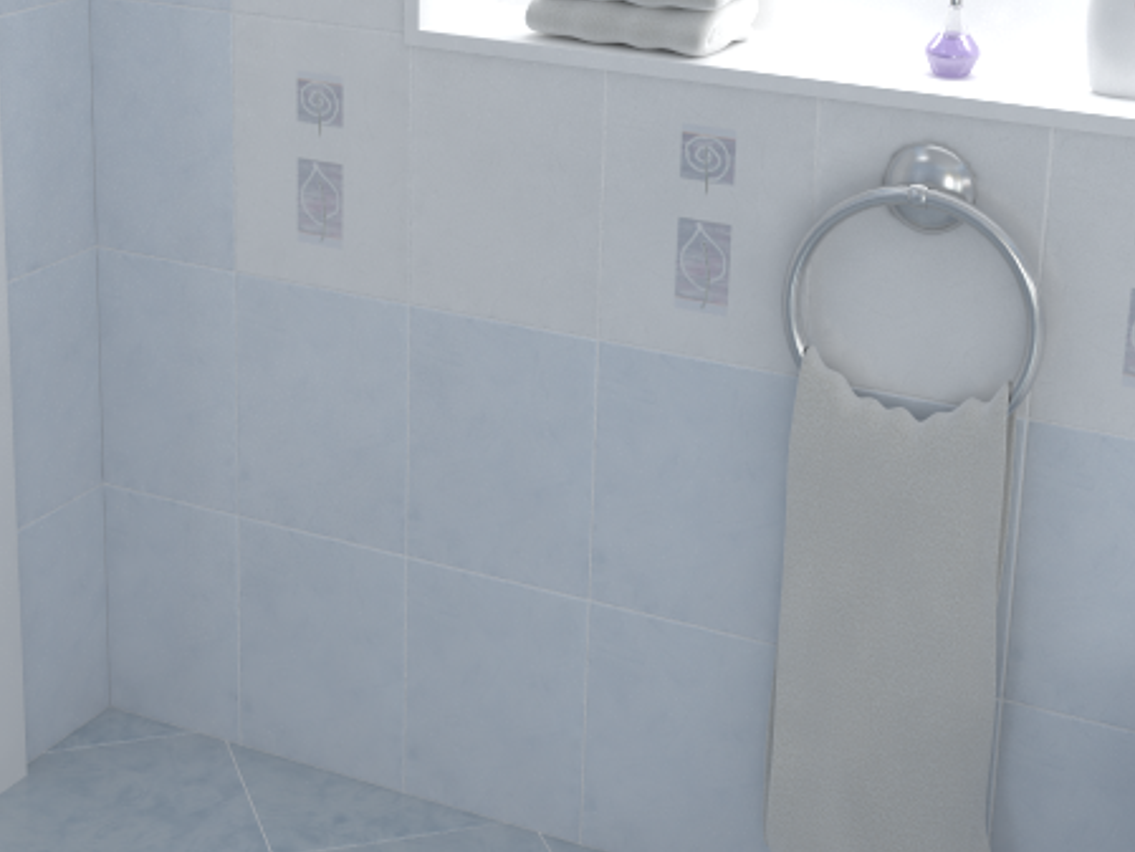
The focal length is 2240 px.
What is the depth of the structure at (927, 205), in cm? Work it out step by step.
Edge pixels: (903, 147), (1015, 414)
True size ≈ 30.9 cm
Apparent size = √((1015 - 903)² + (414 - 147)²) = 290 px
Distance = focal length · true size / apparent size = 2240 · 30.9 / 290 = 238.7 cm
